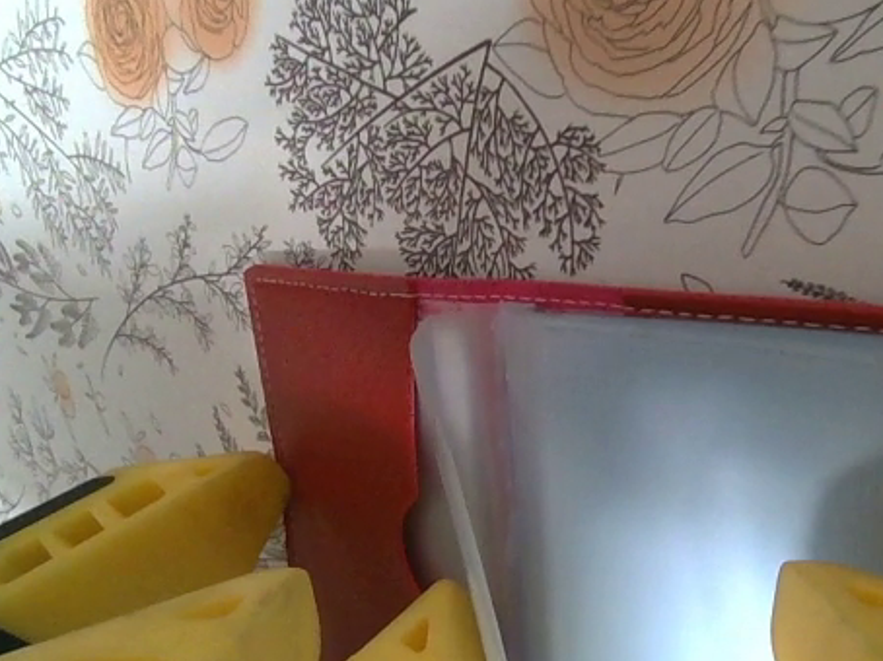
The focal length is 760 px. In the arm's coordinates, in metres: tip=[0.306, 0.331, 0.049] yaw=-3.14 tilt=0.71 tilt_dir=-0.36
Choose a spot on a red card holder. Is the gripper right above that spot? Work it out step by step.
Red card holder: at (333, 331)
Where the gripper would land: (674, 504)
Offset right in the image ≈ -0.080 m
Offset up in the image ≈ 0.017 m
Image right, in the arm's axes = (cos(yaw), sin(yaw)) = (cos(-3.14), sin(-3.14)) = (-1.000, -0.002)
Image up, in the arm's axes = (-sin(yaw), cos(yaw)) = (0.002, -1.000)
Move = offset right * image right + offset up * image up = -0.080 * (-1.000, -0.002) + 0.017 * (0.002, -1.000) = (0.080, -0.017) m
New position = tip + move = (0.306, 0.331) + (0.080, -0.017) = (0.386, 0.314) m
Distance to move = sqrt(0.080^2 + (-0.017)^2) = 0.082 m
Lined up (within 0.02 m)? 0.082 >= 0.02, so no
